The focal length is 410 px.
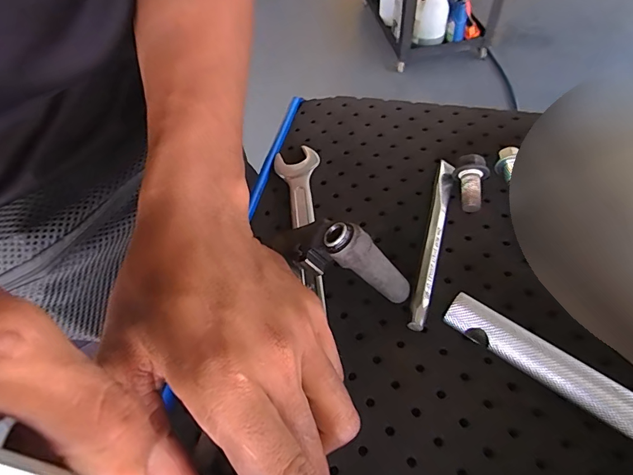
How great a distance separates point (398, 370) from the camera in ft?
0.72

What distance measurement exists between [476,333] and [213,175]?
6.40 inches

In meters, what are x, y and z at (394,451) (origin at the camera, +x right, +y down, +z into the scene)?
(0.037, 0.102, 0.196)

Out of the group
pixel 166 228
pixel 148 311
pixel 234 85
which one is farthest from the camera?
pixel 234 85

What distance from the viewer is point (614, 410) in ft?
0.61

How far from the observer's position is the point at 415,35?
6.291 feet

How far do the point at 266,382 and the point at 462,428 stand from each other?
0.11 m

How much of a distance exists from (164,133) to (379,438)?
7.43 inches

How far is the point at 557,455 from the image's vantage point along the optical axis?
0.19 m

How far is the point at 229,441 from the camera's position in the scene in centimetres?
14.3

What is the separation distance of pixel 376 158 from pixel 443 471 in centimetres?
20.8

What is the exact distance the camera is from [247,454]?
14.1 centimetres

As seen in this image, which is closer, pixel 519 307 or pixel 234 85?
pixel 519 307

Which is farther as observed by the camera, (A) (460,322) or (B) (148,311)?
(A) (460,322)

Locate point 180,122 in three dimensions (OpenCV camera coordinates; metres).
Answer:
(-0.073, -0.062, 0.221)

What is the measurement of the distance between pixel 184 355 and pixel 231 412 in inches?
1.05

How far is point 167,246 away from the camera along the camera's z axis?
183 mm

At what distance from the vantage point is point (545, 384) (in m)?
0.20

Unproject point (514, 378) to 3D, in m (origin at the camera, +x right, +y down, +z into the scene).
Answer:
(0.101, 0.072, 0.211)

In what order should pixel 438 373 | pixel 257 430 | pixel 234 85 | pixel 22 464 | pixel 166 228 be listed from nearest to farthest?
1. pixel 22 464
2. pixel 257 430
3. pixel 166 228
4. pixel 438 373
5. pixel 234 85

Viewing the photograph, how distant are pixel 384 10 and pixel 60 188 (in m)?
2.19

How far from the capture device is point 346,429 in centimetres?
17.2

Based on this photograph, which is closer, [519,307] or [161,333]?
[161,333]
